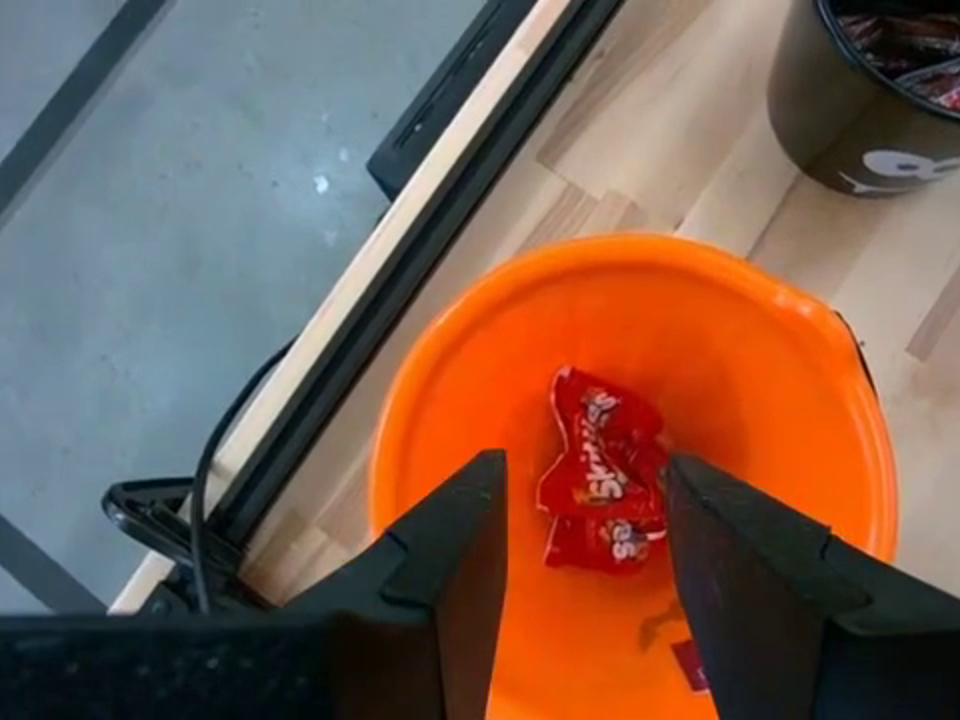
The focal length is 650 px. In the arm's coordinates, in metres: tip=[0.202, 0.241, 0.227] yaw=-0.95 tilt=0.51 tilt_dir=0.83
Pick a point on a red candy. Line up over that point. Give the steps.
Red candy: at (601, 499)
Spot straight below the gripper: (602, 471)
Offset right in the picture ≈ -0.002 m
Offset up in the picture ≈ -0.012 m
Picture right, in the arm's axes = (cos(yaw), sin(yaw)) = (cos(-0.95), sin(-0.95)) = (0.582, -0.813)
Picture up, in the arm's axes = (-sin(yaw), cos(yaw)) = (0.813, 0.582)
Move = offset right × picture right + offset up × picture up = -0.002 × (0.582, -0.813) + (-0.012) × (0.813, 0.582) = (-0.011, -0.005) m
Target = tip + move = (0.202, 0.241) + (-0.011, -0.005) = (0.191, 0.236) m
Distance to move = √((-0.011)² + (-0.005)²) = 0.012 m
Lined up to begin with (within 0.02 m)? 0.012 < 0.02, so yes
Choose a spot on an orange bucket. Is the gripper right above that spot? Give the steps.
Orange bucket: at (641, 309)
Spot straight below the gripper: (602, 471)
Offset right in the picture ≈ 0.016 m
Offset up in the picture ≈ 0.061 m
Picture right, in the arm's axes = (cos(yaw), sin(yaw)) = (cos(-0.95), sin(-0.95)) = (0.582, -0.813)
Picture up, in the arm's axes = (-sin(yaw), cos(yaw)) = (0.813, 0.582)
Move = offset right × picture right + offset up × picture up = 0.016 × (0.582, -0.813) + 0.061 × (0.813, 0.582) = (0.059, 0.022) m
Target = tip + move = (0.202, 0.241) + (0.059, 0.022) = (0.261, 0.263) m
Distance to move = √(0.059² + 0.022²) = 0.063 m
Lined up (within 0.02 m)? 0.063 ≥ 0.02, so no
